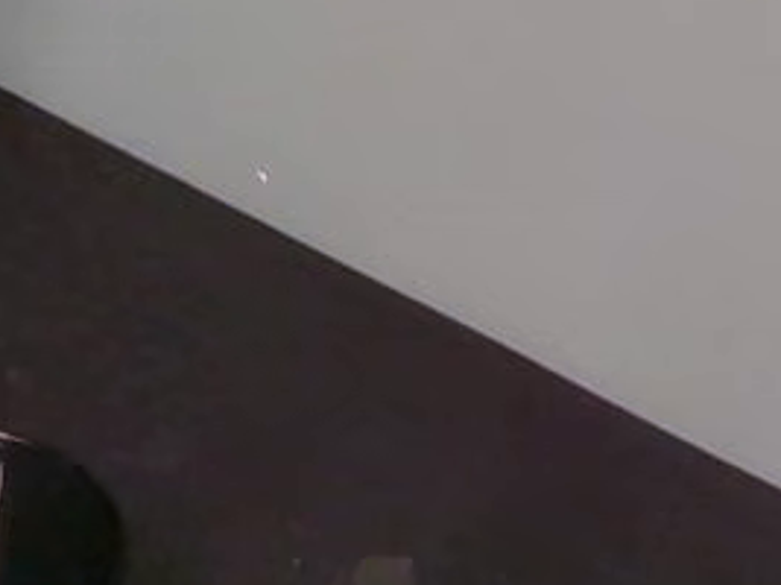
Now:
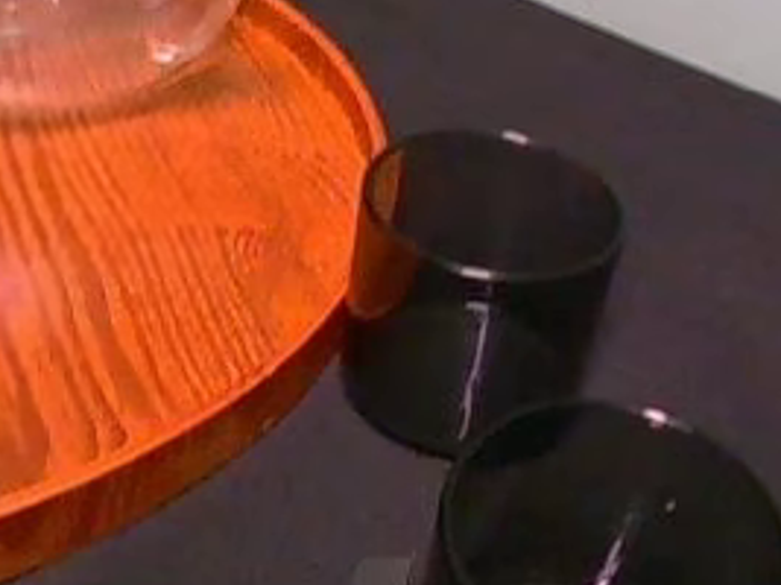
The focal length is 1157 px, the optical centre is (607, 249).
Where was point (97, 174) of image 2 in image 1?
out of view
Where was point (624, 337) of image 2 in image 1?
out of view
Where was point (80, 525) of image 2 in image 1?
out of view
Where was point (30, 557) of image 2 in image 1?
out of view
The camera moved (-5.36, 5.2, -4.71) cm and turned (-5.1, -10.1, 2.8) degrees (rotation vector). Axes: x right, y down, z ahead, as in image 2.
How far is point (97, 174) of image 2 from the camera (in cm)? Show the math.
In image 1: out of view, so can't triangulate
Depth ~ 34.4 cm
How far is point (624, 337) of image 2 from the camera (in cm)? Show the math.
In image 1: out of view, so can't triangulate
Depth ~ 34.2 cm
